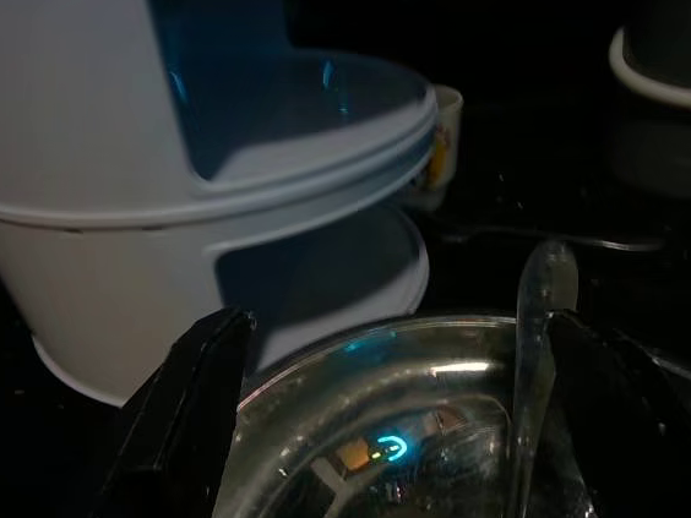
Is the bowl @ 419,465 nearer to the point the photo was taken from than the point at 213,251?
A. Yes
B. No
A

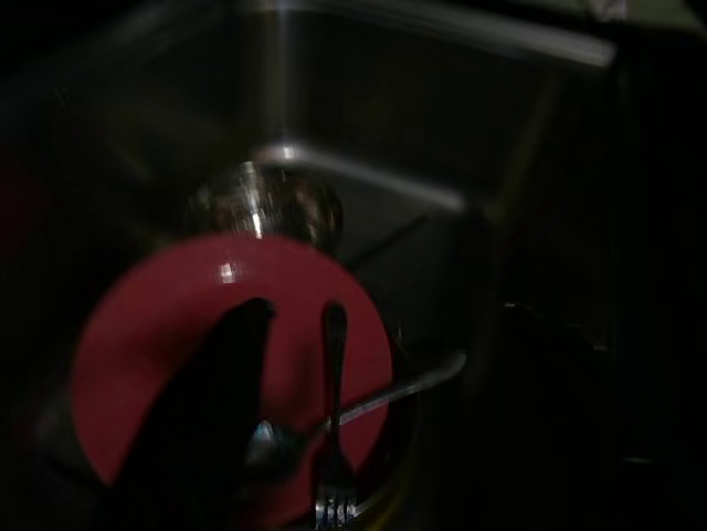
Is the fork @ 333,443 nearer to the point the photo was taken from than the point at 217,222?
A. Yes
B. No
A

